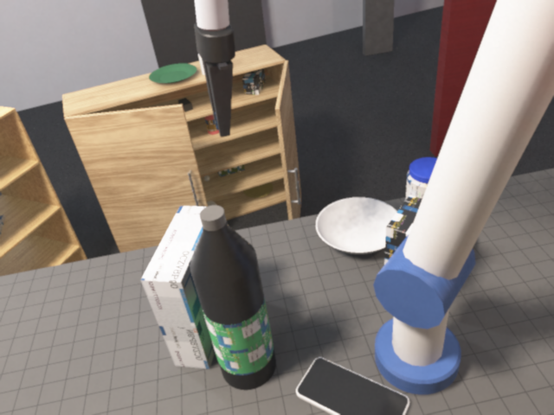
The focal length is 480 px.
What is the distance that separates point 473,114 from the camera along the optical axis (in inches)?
17.26

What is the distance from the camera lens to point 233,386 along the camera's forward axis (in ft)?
2.427

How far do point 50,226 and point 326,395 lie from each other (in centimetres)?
154.9

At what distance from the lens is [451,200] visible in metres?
0.501

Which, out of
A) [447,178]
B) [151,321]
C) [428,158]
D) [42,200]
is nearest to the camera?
[447,178]

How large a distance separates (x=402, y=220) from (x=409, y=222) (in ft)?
0.036

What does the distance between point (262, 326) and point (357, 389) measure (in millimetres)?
173

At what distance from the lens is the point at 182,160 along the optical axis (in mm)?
1840

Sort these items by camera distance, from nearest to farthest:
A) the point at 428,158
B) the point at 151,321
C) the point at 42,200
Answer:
the point at 151,321
the point at 428,158
the point at 42,200

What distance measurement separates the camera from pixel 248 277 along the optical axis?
0.612 m

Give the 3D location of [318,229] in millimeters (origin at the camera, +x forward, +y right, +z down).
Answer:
(962, 82, 44)

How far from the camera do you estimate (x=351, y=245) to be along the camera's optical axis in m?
0.961

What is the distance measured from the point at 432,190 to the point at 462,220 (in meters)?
0.044

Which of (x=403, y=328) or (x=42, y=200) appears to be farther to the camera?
(x=42, y=200)

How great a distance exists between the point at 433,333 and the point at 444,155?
28.0cm

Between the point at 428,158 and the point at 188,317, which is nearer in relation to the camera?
the point at 188,317

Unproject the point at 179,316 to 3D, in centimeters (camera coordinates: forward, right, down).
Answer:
(70.1, -14.1, 15.9)

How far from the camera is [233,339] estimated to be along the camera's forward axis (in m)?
0.661

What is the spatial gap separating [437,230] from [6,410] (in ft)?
2.305

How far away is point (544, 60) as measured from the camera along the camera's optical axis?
0.380 meters

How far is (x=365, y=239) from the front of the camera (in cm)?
96.8

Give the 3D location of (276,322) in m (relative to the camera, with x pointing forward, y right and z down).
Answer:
(0.832, -0.001, 0.199)

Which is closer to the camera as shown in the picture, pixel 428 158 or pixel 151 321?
pixel 151 321
